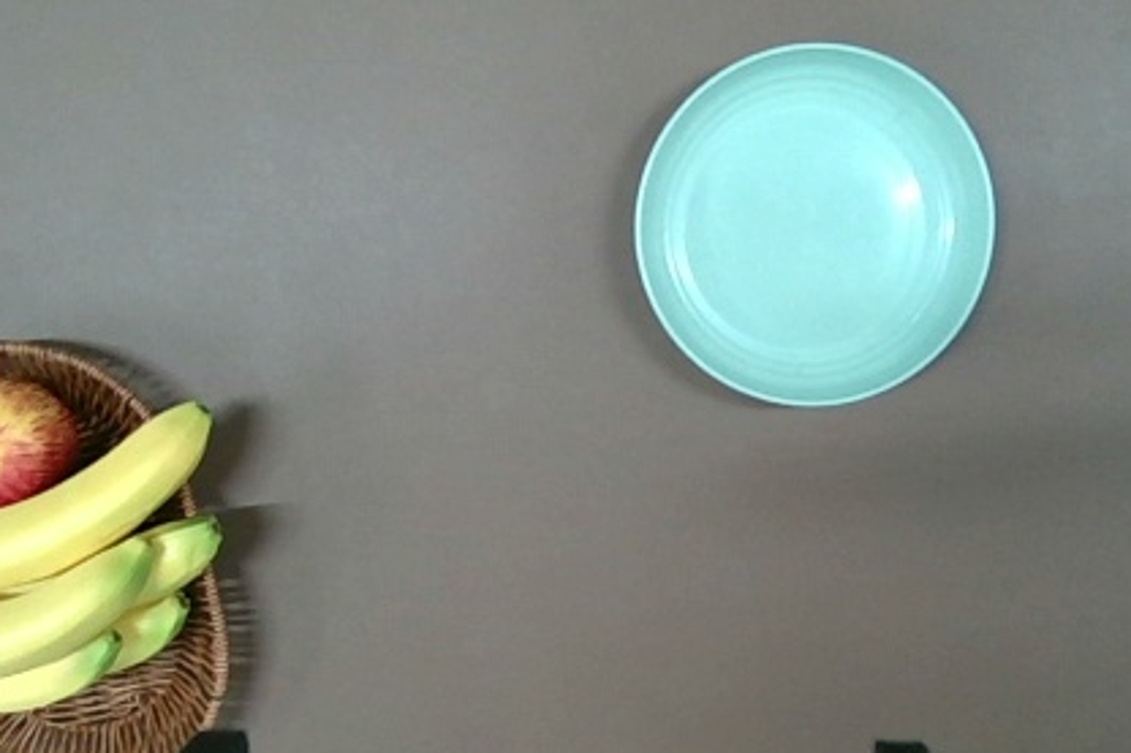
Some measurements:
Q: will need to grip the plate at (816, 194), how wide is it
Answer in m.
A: 0.198 m
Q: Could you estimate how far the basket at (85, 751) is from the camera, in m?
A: Roughly 0.636 m.
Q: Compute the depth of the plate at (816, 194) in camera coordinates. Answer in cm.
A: Close to 59.8 cm.
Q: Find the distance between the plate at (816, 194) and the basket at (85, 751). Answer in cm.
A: 54.9 cm or so.
